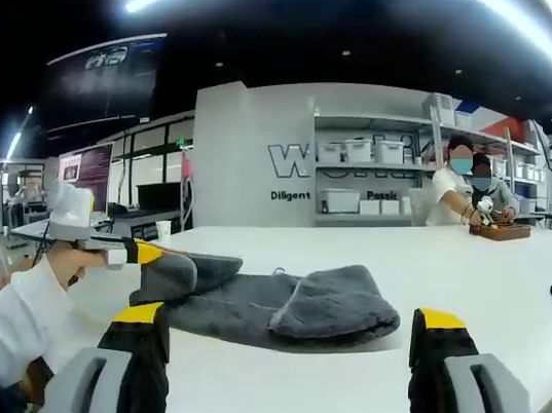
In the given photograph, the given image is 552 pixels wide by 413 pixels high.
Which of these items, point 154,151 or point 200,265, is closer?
point 200,265

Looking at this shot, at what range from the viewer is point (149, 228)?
2.36 m

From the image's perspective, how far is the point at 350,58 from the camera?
2.19 meters

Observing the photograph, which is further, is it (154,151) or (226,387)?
(154,151)

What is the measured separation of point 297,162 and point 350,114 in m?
0.99

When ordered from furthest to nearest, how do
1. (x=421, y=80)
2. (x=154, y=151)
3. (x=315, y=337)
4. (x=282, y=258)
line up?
(x=154, y=151) → (x=421, y=80) → (x=282, y=258) → (x=315, y=337)

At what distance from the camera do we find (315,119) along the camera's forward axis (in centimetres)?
232.0

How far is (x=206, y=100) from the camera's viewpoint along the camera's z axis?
2.89 meters

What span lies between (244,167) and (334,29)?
2.17m

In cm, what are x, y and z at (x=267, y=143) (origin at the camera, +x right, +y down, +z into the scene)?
(-11.7, -87.8, 294.1)

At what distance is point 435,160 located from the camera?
234.6 centimetres

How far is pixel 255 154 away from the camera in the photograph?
2971 mm

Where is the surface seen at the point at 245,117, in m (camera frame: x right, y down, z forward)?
(-0.446, -1.271, 2.916)

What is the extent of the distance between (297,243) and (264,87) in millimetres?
2847

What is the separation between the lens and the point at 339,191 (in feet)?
7.97

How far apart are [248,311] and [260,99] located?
3153 mm

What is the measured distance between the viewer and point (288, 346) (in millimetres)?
231
